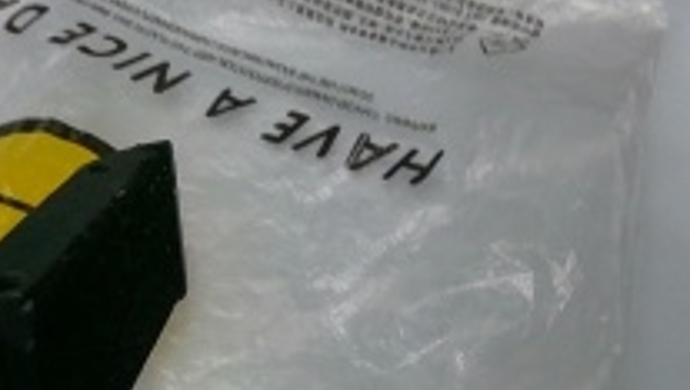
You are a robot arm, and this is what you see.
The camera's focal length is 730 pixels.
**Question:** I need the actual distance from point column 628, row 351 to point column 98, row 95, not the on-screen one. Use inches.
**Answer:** That's roughly 7.4 in.

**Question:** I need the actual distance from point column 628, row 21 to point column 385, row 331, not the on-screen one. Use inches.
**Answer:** That's roughly 5.8 in.

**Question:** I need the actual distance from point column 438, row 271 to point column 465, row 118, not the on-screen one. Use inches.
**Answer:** That's roughly 2.2 in.

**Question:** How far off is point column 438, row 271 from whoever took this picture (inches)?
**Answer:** Roughly 7.8 in from the viewpoint.

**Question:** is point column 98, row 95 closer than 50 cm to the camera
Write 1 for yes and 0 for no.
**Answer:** 1

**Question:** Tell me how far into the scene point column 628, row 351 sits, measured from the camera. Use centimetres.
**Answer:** 18.0 cm.

